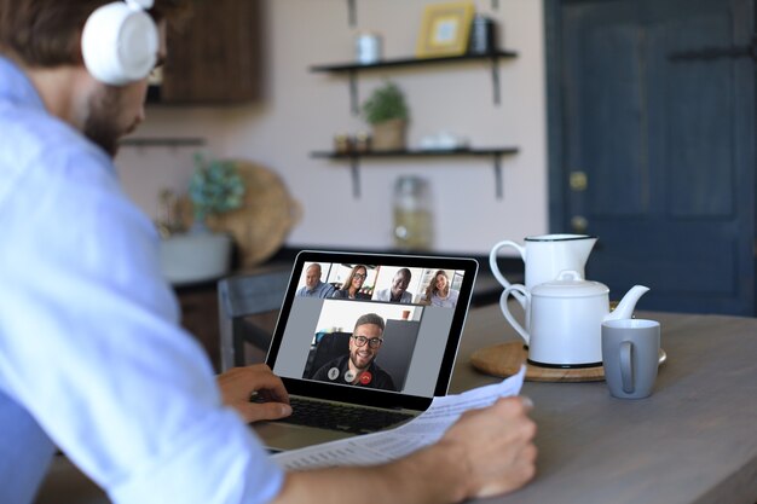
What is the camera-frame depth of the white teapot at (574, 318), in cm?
143.0
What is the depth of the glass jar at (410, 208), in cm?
401.2
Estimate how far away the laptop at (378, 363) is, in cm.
132.9
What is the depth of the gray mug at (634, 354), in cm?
129.4
